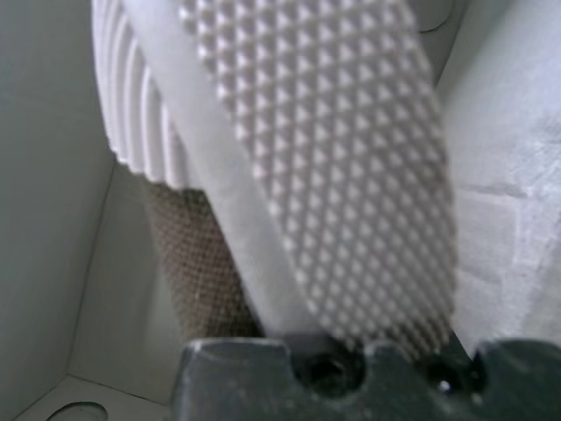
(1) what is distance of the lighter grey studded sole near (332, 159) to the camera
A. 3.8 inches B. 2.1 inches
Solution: B
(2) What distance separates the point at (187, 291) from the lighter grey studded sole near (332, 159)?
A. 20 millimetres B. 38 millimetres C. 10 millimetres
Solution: B
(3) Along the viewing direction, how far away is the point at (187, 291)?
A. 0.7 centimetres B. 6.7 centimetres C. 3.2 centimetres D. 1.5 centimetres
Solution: B
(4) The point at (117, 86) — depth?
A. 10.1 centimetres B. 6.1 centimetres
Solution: B
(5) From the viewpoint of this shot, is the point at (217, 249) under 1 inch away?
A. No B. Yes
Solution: A
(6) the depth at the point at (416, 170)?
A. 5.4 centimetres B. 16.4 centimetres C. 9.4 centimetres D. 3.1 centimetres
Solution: A
